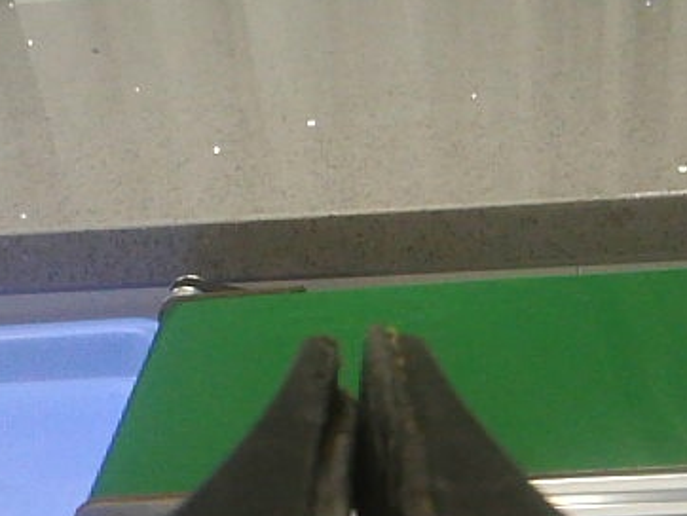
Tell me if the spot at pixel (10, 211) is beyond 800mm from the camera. no
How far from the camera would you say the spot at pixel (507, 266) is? The spot at pixel (507, 266) sits about 546mm away.
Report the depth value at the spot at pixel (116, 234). The depth is 549mm.
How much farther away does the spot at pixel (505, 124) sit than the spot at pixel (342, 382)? I'd say 211mm.
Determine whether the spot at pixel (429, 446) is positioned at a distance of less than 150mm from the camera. yes
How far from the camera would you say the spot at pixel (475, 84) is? The spot at pixel (475, 84) sits about 721mm away.
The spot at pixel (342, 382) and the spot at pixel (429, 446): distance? About 345mm, straight-line.
